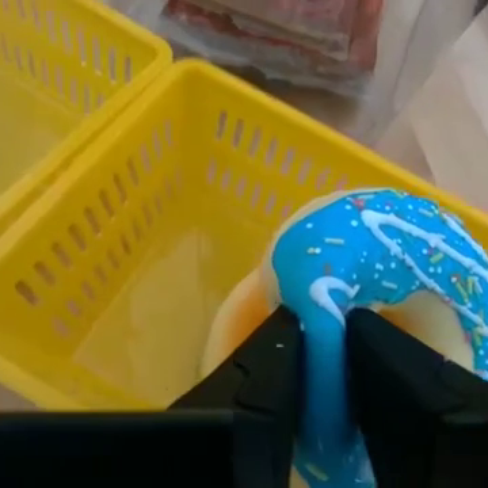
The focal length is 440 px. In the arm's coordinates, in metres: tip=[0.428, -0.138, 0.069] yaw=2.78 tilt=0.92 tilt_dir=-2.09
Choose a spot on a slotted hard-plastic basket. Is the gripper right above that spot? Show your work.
Slotted hard-plastic basket: at (76, 313)
Going straight down, the gripper lands at: (320, 320)
Error right in the picture ≈ -0.071 m
Error up in the picture ≈ 0.017 m
Picture right, in the arm's axes = (cos(yaw), sin(yaw)) = (cos(2.78), sin(2.78)) = (-0.935, 0.354)
Picture up, in the arm's axes = (-sin(yaw), cos(yaw)) = (-0.354, -0.935)
Move = error right * picture right + error up * picture up = -0.071 * (-0.935, 0.354) + 0.017 * (-0.354, -0.935) = (0.060, -0.041) m
New position = tip + move = (0.428, -0.138) + (0.060, -0.041) = (0.488, -0.179) m
Distance to move = sqrt(0.060^2 + (-0.041)^2) = 0.073 m
Lined up (within 0.02 m)? 0.073 >= 0.02, so no
